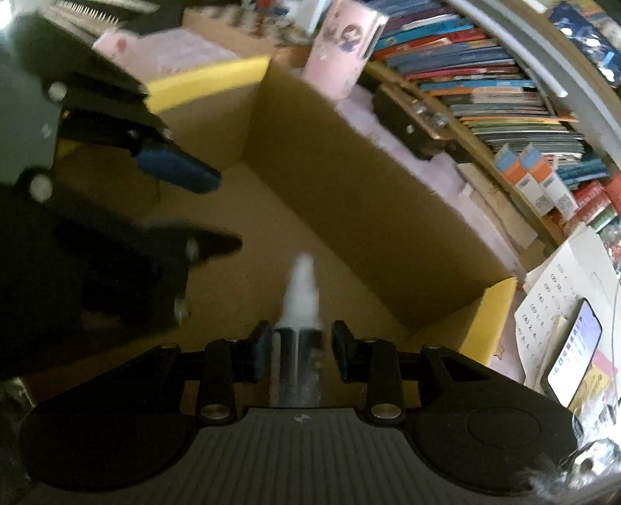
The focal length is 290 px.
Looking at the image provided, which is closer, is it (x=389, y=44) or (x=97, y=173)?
(x=97, y=173)

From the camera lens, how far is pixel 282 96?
0.640 ft

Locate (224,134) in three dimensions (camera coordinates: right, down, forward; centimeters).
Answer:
(-6.4, -10.5, 22.6)

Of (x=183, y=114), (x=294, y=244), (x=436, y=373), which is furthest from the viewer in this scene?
(x=294, y=244)

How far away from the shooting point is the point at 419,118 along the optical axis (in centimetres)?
36.0

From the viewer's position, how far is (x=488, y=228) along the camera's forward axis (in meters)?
0.371

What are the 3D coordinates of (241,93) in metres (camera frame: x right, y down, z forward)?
(-0.045, -0.128, 0.197)

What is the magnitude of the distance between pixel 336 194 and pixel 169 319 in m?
0.162

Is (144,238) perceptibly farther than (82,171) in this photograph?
No

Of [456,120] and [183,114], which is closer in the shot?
[183,114]

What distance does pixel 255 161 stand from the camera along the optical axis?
264mm

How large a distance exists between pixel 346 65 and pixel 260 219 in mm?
282

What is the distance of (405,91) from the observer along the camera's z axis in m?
0.396

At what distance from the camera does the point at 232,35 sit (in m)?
0.389

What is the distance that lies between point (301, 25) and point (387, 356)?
2.016ft

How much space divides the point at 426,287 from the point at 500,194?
1.239 feet

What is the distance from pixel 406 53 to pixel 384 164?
1.527ft

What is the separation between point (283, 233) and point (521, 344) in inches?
12.42

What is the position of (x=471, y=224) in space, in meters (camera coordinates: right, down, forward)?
(0.245, -0.047, 0.360)

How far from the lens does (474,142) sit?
443mm

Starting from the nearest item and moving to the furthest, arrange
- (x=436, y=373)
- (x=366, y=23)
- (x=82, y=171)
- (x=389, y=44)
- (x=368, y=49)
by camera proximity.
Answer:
(x=436, y=373) → (x=82, y=171) → (x=366, y=23) → (x=368, y=49) → (x=389, y=44)

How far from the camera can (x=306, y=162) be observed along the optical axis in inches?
8.55

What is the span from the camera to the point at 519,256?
369 millimetres
